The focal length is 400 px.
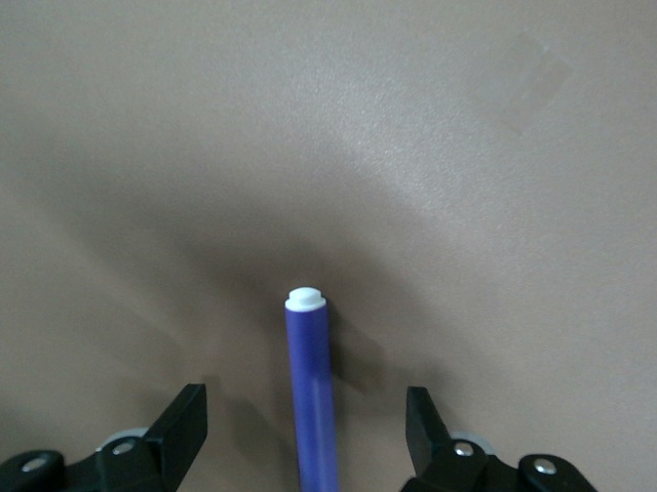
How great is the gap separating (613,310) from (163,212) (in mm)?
177

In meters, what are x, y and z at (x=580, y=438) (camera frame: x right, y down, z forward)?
(0.102, 0.077, 0.162)

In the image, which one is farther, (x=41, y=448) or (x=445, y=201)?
(x=41, y=448)

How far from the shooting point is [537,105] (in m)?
0.140

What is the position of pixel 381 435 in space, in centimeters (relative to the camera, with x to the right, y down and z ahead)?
(2.1, 7.7, 16.4)

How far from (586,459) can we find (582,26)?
0.168 m

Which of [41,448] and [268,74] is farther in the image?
[41,448]

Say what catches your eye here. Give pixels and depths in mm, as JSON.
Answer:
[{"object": "purple pen", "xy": [309, 395], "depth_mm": 150}]

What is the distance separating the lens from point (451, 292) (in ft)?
0.502

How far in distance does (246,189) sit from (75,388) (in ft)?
0.365

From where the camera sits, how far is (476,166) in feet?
0.475

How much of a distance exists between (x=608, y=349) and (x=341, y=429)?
11.1 cm

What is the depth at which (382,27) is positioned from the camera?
137mm

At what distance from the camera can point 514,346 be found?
15.6 centimetres

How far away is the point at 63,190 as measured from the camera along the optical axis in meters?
0.150

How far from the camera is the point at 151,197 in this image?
150 millimetres

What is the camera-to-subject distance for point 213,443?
16.7cm
